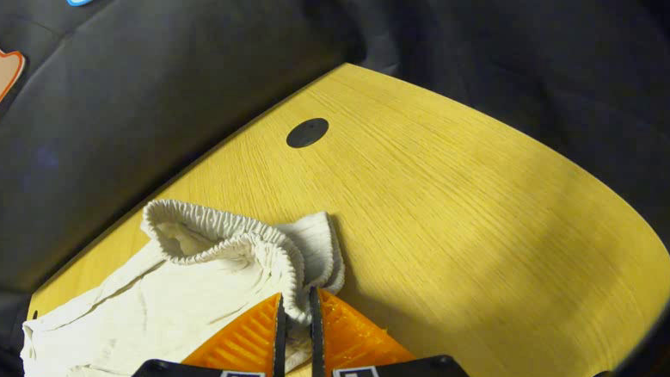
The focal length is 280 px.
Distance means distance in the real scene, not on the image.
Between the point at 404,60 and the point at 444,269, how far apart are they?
0.454 m

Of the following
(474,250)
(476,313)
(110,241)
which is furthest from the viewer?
(110,241)

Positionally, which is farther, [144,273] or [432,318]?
[144,273]

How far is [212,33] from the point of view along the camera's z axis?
0.296m

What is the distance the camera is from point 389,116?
284 millimetres

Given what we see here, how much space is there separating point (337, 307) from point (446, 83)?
22.45 inches

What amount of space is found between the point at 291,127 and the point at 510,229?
28.8 cm

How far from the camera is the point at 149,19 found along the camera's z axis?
23.7 centimetres

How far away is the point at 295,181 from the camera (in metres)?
0.273

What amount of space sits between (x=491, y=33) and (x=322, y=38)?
0.328 m

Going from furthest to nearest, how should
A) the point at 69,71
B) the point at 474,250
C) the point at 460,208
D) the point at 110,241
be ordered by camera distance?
the point at 110,241, the point at 69,71, the point at 460,208, the point at 474,250

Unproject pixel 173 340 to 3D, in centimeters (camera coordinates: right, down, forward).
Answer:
(-13.2, 15.3, 17.5)

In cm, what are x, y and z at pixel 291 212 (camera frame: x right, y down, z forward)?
(-3.8, 2.4, 24.5)

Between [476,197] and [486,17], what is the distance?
0.438 metres

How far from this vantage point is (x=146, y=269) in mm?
245

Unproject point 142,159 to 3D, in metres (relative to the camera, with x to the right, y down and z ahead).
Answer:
(-0.297, -0.050, 0.352)

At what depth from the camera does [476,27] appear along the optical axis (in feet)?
1.294

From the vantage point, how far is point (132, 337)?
182 millimetres

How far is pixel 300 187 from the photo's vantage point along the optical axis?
264 millimetres

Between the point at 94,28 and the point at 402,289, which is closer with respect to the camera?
the point at 402,289

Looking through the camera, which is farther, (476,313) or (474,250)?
(474,250)

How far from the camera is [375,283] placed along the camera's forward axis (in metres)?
0.170

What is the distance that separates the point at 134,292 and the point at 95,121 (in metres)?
0.278
